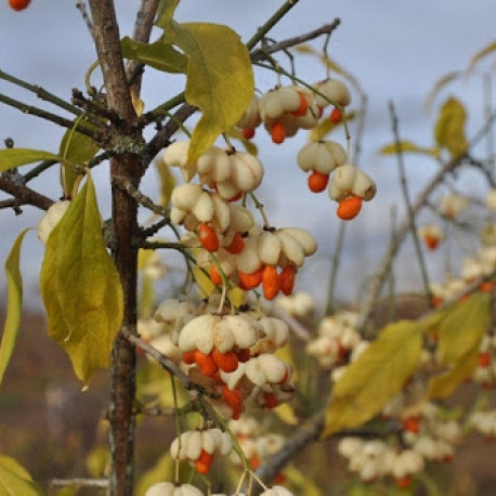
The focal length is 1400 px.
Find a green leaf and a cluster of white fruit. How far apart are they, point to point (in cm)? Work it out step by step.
Green leaf: pixel (81, 287), depth ≈ 31.9 cm
Cluster of white fruit: pixel (224, 353), depth ≈ 32.4 cm
Gap across the image ≈ 3.6 cm
Depth gap = 32.4 - 31.9 = 0.5 cm
Total distance = √(gap across the image² + depth gap²) = √(3.6² + 0.5²) = 3.6 cm
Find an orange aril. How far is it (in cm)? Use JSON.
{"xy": [270, 282], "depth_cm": 32.8}
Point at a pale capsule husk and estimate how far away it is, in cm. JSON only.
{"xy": [51, 219], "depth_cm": 32.5}
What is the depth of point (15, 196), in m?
0.34
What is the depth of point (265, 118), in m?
0.35
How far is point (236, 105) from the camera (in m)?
0.30
